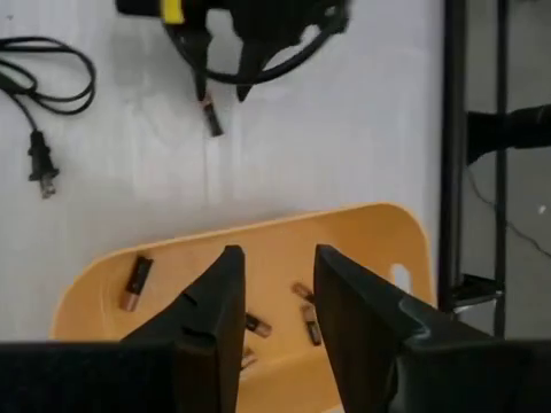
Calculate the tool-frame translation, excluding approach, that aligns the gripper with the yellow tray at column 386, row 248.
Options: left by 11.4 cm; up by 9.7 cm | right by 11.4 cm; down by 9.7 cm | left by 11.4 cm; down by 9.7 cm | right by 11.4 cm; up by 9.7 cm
right by 11.4 cm; down by 9.7 cm
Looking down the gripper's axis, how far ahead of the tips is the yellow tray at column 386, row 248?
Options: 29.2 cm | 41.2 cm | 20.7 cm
20.7 cm
